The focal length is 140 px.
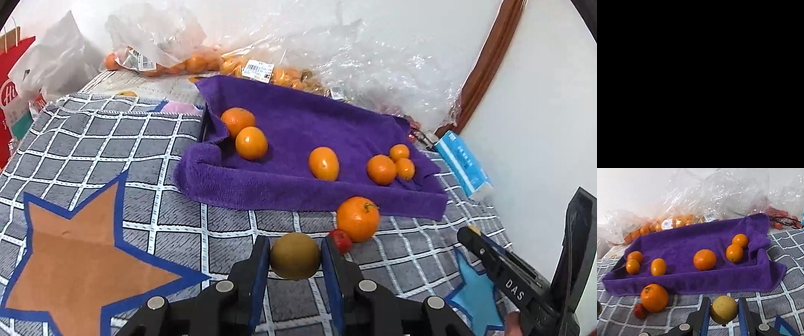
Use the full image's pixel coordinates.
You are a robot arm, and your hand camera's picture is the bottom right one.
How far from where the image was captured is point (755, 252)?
21.6 cm

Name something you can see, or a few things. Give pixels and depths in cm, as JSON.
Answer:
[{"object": "yellow fruit", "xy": [724, 308], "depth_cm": 10.0}]

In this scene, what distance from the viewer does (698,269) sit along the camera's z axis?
0.788ft

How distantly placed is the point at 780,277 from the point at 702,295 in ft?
0.41

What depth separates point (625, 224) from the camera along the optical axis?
0.46 m

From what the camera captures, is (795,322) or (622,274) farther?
(622,274)

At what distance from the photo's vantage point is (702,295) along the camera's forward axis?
7.90 inches

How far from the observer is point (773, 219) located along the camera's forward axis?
0.34 metres

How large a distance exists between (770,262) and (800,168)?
0.46 m

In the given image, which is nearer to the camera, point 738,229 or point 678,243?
point 738,229

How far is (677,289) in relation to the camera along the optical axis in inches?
8.14

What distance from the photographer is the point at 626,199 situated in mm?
553

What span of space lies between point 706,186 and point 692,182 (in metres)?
0.05

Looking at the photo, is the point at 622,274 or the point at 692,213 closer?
the point at 622,274

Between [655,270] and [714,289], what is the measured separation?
11.9cm

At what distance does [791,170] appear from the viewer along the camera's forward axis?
368 mm

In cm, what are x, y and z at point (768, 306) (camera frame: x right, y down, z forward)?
(8.7, 7.0, 15.2)

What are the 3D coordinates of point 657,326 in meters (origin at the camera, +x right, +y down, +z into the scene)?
(-0.065, 0.102, 0.166)
